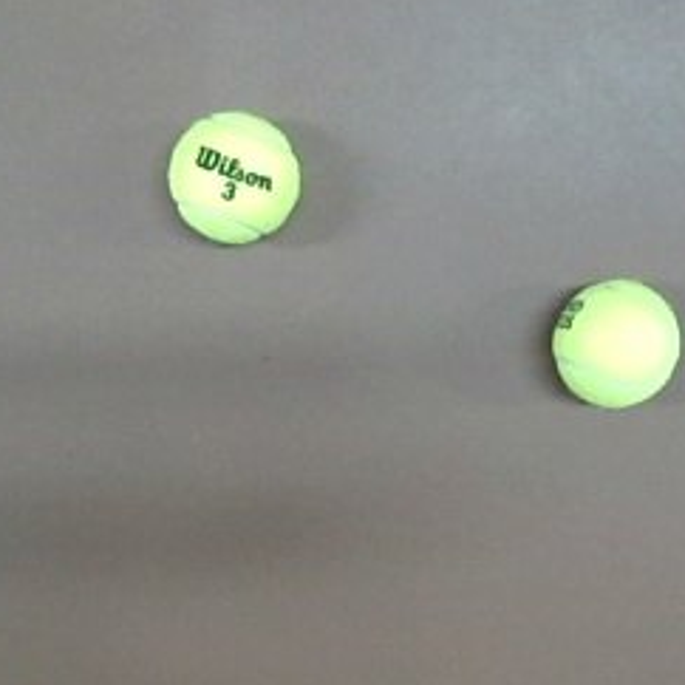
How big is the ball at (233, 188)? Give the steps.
Real size: about 6.6 cm
Opposite edges: (233, 114), (233, 244)
Size in pixels = 244 - 114 = 130 px
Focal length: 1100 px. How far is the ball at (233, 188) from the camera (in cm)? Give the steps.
Depth = focal length * real size / size in pixels = 1100 * 6.6 / 130 = 55.8 cm
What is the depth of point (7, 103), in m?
0.609
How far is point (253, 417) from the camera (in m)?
0.641
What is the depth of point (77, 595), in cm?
66.1
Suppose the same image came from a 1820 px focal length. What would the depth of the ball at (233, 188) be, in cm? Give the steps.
Depth = focal length * real size / size in pixels = 1820 * 6.6 / 130 = 92.4 cm
